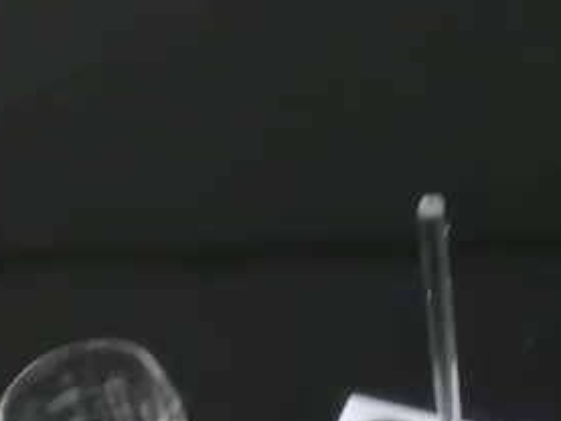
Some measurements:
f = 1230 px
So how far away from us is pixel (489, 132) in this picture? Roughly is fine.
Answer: Roughly 30 in
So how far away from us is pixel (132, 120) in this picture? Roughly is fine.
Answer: Roughly 32 in
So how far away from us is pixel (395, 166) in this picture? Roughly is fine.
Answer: Roughly 30 in
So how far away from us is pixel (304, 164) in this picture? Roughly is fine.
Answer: Roughly 30 in
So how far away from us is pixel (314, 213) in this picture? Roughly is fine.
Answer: Roughly 29 in
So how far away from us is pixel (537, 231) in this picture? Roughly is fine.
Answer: Roughly 27 in
